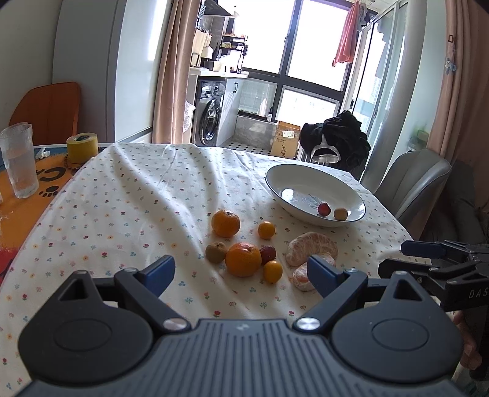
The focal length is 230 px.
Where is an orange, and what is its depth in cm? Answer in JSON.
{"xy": [243, 256], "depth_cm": 24.8}
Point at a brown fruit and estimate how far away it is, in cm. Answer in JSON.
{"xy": [216, 251], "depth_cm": 26.1}
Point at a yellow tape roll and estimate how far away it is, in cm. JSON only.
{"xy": [82, 146], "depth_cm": 40.0}
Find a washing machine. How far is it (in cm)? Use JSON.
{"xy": [209, 94], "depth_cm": 171.8}
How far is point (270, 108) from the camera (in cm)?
275.1
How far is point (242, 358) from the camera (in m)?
0.045
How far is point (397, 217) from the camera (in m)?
0.890
